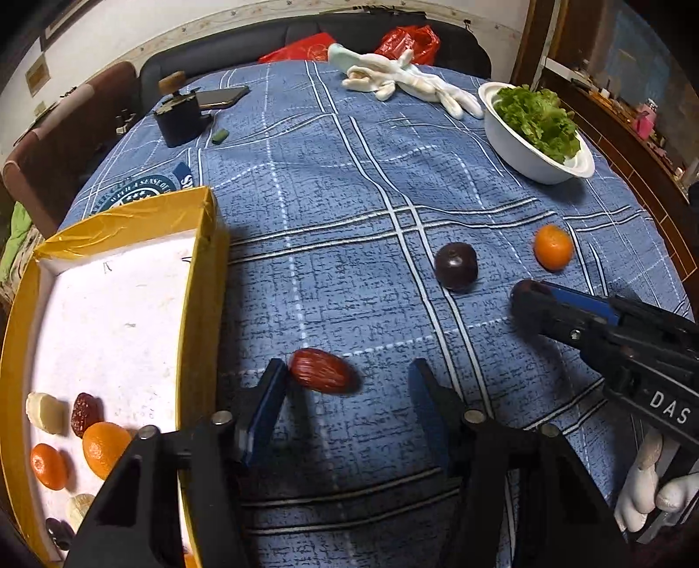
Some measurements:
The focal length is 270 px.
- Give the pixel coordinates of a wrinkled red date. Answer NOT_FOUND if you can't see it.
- (322, 370)
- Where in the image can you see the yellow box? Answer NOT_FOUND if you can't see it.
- (205, 271)
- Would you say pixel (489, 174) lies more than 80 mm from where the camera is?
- Yep
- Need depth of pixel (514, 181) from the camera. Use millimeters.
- 211 mm
